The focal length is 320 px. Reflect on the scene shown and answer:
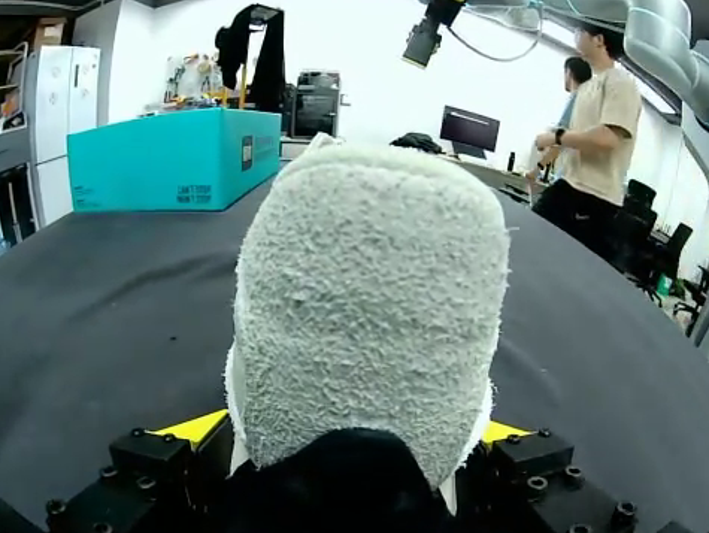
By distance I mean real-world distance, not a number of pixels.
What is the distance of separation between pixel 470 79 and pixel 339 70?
1.312m

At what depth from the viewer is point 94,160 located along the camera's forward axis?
33.6 centimetres

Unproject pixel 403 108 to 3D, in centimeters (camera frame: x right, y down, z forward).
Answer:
(48.7, -156.1, 280.0)

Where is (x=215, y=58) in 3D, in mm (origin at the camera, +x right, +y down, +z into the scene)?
(-1414, -2237, 2566)

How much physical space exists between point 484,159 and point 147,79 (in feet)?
12.159

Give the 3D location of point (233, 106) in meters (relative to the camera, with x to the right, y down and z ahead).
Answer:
(-0.993, -1.371, 2.279)

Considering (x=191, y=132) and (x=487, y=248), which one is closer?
(x=487, y=248)

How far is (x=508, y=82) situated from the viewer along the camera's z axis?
2.648 meters

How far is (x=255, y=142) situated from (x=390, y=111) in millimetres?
2711

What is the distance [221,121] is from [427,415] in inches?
15.65

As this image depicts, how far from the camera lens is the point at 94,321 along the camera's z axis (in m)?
0.161

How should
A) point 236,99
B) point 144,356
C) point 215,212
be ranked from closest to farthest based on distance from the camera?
point 144,356 < point 215,212 < point 236,99

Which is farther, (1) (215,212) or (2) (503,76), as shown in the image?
(2) (503,76)

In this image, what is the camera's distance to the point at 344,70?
262.5 centimetres

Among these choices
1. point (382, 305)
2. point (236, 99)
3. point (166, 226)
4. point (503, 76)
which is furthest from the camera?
point (503, 76)

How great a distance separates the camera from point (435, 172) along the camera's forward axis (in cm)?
5.5

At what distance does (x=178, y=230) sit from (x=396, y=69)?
304.8cm

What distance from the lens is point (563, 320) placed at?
243 mm

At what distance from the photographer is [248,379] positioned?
0.192ft

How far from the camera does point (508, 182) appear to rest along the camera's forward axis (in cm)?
245.2

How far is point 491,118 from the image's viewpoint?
272.6 cm

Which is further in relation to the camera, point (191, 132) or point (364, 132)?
point (364, 132)

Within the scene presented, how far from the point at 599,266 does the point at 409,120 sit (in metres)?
2.820
